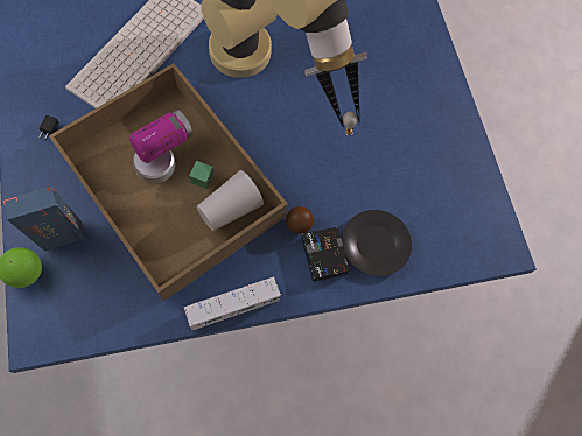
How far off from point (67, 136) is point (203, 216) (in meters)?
0.33

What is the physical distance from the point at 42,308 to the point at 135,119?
0.45m

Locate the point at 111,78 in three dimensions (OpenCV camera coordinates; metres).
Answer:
(-0.400, -0.310, 1.198)

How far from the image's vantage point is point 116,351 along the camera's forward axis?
1.01 m

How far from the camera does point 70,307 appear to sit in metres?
1.03

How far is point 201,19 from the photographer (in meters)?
1.28

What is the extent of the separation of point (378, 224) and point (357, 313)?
85.6cm

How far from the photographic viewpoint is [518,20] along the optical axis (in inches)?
95.96

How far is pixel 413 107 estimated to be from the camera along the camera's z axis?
1.25m

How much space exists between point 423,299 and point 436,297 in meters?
0.05

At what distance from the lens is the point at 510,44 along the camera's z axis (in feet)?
7.83

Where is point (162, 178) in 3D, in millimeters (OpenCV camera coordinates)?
(-267, -81, 1117)

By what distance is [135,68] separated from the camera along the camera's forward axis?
1.21 metres

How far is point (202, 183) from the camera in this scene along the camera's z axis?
3.661 ft

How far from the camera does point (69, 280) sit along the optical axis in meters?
1.05

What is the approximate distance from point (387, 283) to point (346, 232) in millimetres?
132

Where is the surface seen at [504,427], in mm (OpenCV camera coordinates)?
(715, 702, 1822)
